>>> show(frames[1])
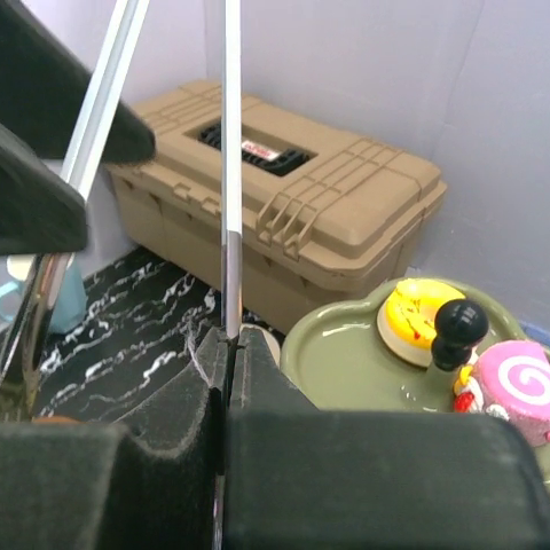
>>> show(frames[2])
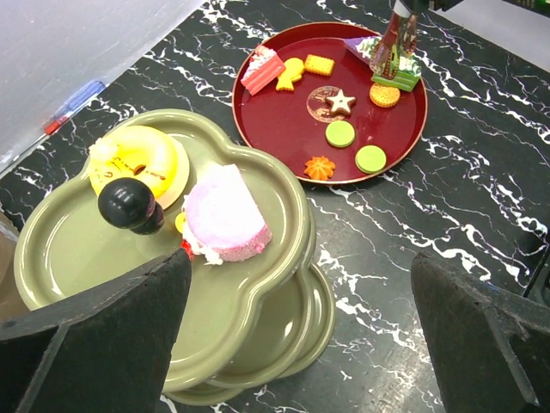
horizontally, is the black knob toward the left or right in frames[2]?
left

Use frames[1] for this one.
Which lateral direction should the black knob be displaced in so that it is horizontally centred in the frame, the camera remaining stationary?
left

